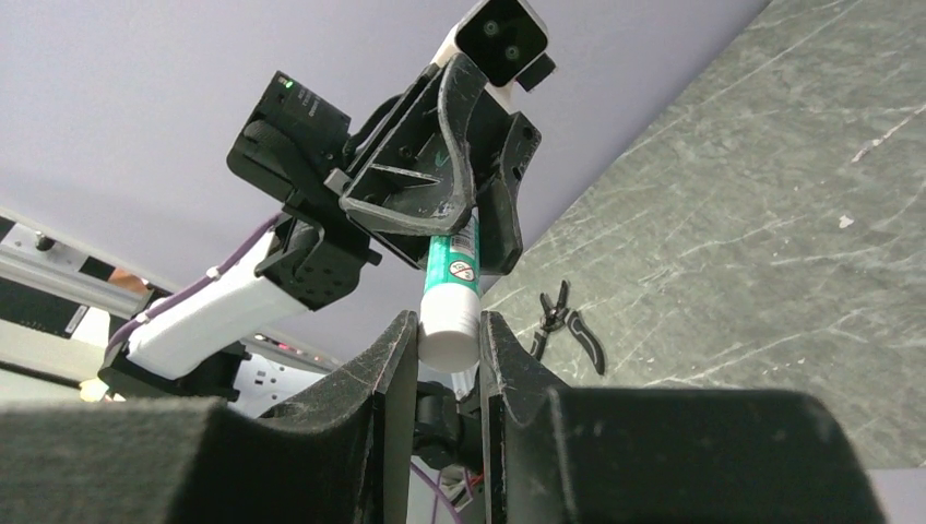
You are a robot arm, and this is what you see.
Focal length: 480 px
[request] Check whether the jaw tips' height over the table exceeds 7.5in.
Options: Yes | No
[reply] Yes
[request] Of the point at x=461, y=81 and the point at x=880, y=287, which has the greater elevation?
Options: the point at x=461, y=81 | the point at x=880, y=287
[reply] the point at x=461, y=81
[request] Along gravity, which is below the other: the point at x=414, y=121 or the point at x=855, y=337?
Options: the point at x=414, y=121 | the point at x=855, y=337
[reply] the point at x=855, y=337
